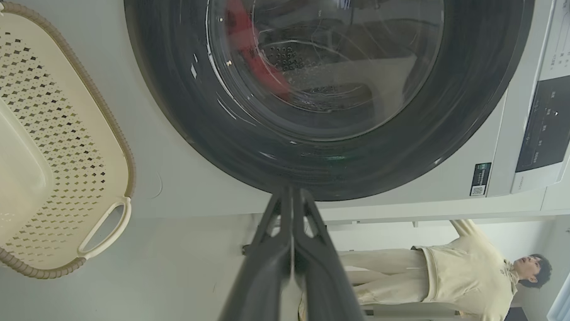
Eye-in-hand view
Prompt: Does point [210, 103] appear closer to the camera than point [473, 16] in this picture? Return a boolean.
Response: false

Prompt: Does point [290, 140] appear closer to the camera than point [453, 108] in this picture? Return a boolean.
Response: false

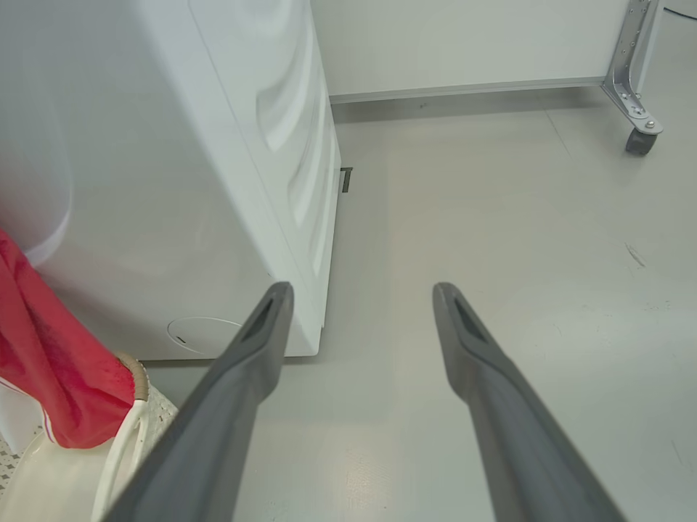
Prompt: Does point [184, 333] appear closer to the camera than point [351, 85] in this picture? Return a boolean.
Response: true

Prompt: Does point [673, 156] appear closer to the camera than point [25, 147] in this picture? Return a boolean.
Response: false

